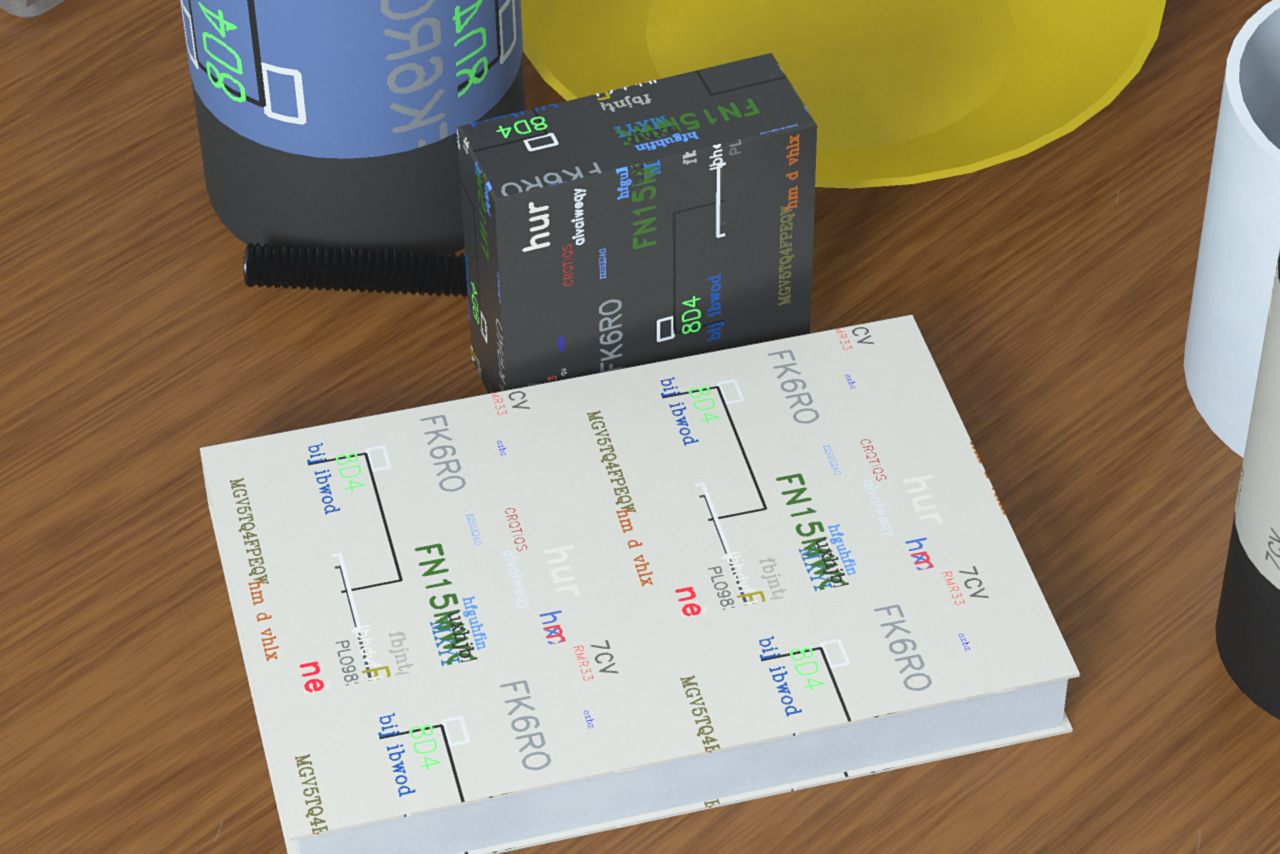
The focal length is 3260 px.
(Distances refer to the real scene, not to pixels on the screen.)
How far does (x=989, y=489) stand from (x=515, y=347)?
120mm

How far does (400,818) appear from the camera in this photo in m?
0.71

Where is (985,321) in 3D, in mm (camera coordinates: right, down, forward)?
(89, -27, 844)

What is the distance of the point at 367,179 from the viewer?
32.93 inches

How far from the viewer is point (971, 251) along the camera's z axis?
0.86 metres

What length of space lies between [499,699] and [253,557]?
7.3 cm

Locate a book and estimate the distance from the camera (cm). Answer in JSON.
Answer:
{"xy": [627, 597], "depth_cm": 74.9}

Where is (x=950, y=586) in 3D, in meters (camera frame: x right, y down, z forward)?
(0.072, 0.037, 0.751)

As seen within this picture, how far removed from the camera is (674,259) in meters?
0.79

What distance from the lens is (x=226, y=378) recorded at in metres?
0.83

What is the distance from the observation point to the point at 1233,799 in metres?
0.73

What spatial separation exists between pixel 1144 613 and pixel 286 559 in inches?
7.98

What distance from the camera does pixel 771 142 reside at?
778 millimetres

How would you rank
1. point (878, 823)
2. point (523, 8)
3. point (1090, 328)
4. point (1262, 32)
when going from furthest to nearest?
point (523, 8) → point (1090, 328) → point (1262, 32) → point (878, 823)

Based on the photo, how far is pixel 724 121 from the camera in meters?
0.78

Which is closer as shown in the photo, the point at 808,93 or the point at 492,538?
the point at 492,538

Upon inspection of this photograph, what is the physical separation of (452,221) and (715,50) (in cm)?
10.7

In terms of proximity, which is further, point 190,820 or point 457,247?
point 457,247
